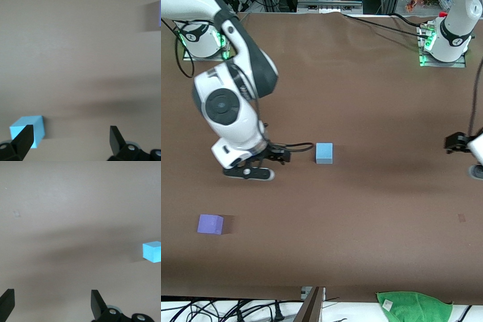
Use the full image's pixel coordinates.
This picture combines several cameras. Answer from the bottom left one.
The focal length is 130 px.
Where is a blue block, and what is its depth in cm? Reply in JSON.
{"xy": [155, 251], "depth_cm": 47.8}
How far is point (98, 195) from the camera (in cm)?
46.5
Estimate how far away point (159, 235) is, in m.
0.510
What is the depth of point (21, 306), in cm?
57.0
